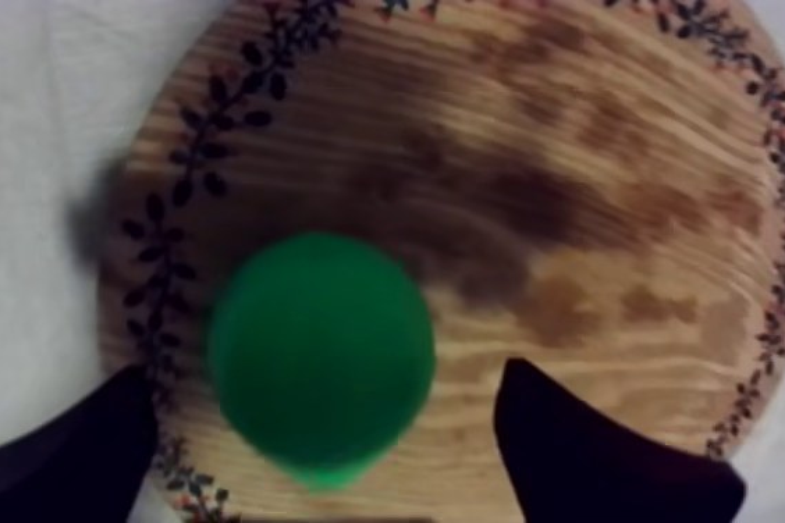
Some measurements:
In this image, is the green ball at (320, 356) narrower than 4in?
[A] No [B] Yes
[B]
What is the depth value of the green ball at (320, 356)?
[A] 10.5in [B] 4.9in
[B]
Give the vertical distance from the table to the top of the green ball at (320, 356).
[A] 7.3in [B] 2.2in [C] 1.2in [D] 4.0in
[B]
